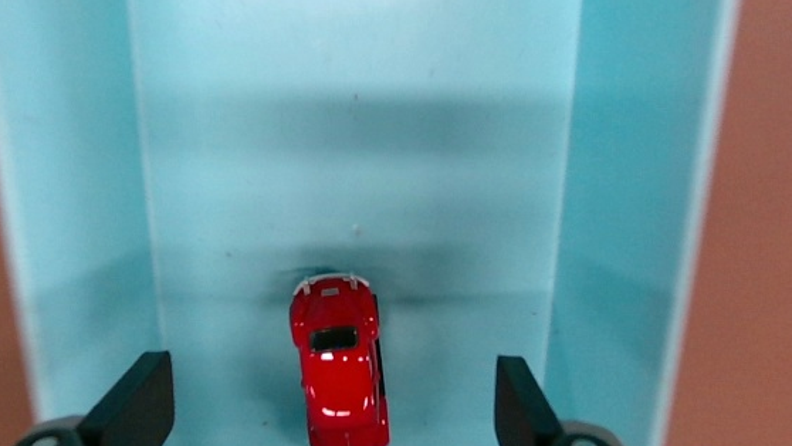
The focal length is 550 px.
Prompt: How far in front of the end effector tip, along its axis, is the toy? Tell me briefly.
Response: 0.097 metres or so.

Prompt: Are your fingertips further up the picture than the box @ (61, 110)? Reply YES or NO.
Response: NO.

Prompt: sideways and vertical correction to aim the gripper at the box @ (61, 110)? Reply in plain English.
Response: 0.110 metres left and 0.077 metres up to line up with the box.

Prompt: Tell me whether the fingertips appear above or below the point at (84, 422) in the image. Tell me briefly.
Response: The fingertips appear above the point at (84, 422) in the image.

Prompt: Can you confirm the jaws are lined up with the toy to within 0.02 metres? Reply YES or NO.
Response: NO.

